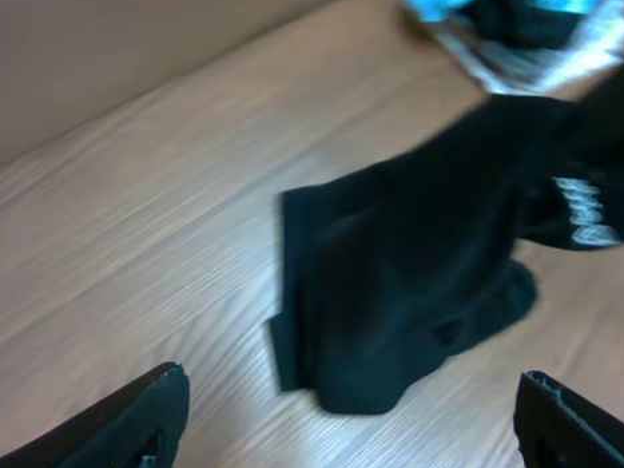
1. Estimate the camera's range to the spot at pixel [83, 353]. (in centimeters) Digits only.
43.6
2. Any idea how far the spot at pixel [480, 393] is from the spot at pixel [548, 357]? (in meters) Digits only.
0.096
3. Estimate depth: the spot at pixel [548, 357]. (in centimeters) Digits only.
47.3
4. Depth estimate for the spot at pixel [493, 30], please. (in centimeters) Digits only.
50.9
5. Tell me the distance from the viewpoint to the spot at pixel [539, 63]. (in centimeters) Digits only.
52.0
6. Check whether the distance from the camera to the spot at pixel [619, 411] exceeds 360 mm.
yep
